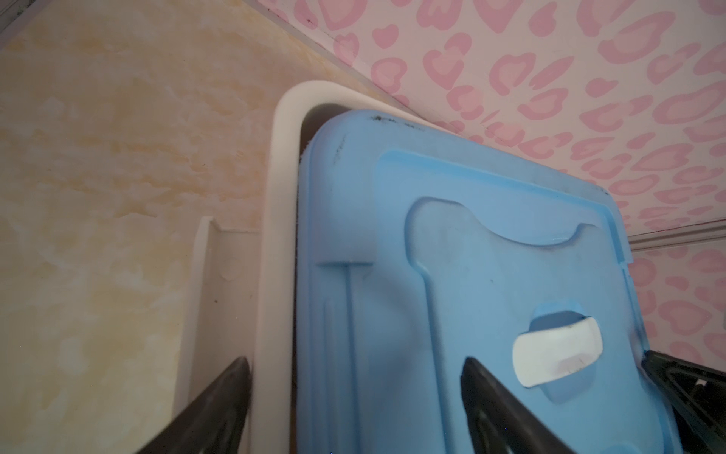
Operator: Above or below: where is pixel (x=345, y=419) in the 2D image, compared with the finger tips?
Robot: Below.
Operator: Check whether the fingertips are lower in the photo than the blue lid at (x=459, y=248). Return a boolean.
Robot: True.
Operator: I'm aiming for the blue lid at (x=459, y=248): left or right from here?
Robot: Right.
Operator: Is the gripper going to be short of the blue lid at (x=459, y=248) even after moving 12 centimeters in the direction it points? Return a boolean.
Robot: False
